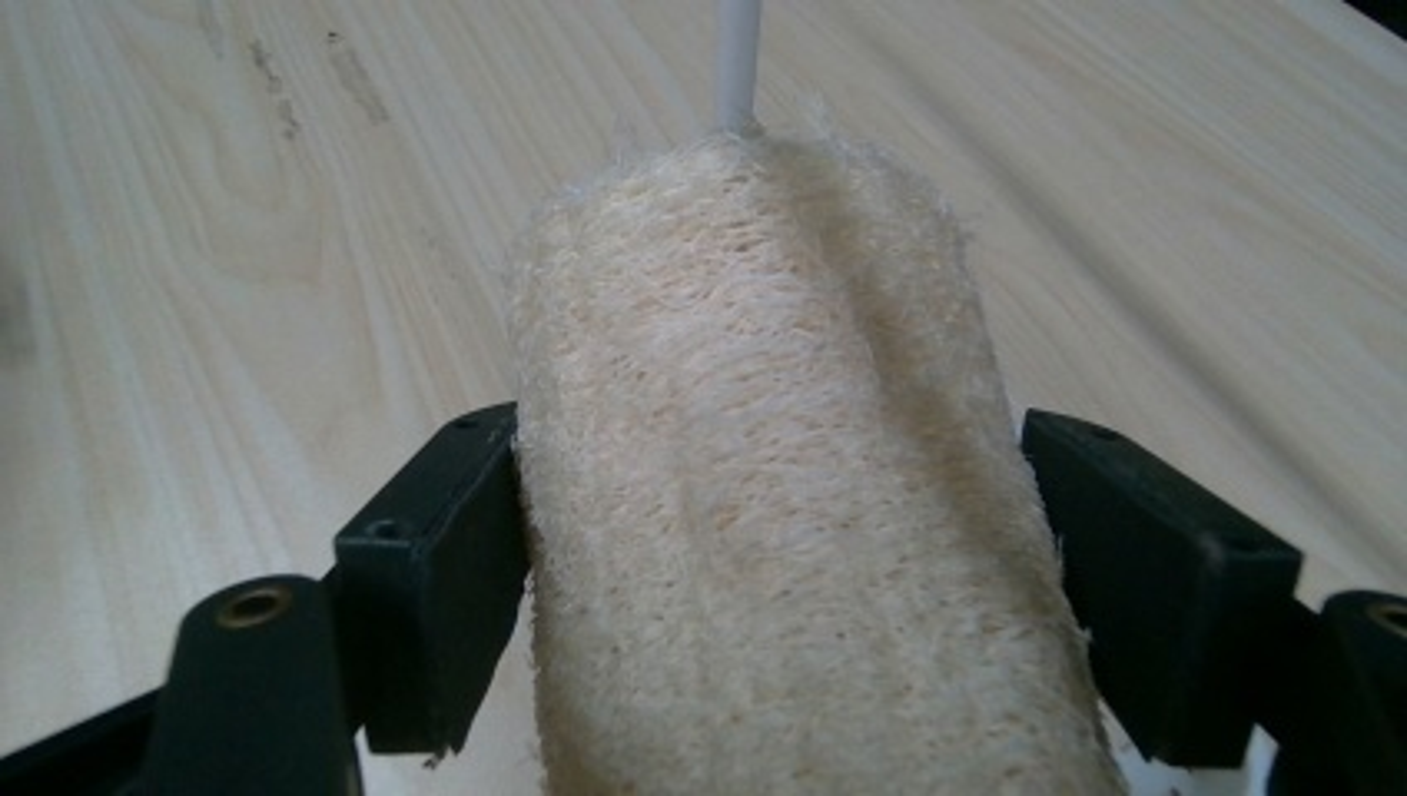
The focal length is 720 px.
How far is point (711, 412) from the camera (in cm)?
7.1
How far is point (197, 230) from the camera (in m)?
0.207
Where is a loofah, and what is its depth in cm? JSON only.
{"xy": [781, 499], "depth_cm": 6.8}
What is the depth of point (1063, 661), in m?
0.068
